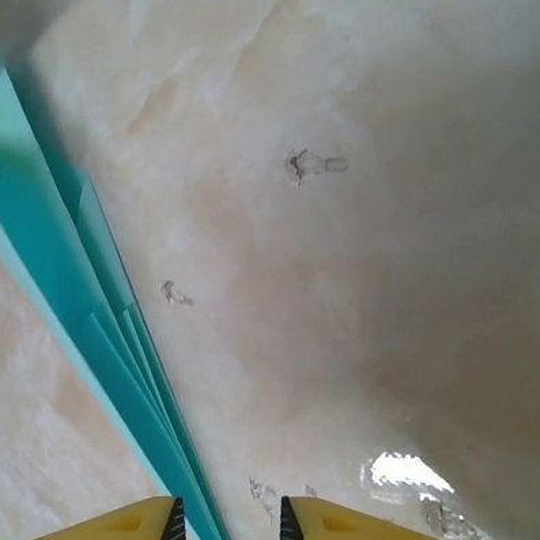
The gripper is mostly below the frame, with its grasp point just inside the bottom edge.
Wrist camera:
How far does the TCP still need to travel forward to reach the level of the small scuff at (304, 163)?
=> 3.8 centimeters
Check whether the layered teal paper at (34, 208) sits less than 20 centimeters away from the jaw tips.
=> yep
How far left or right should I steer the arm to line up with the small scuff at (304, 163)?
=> right: 1.4 centimeters
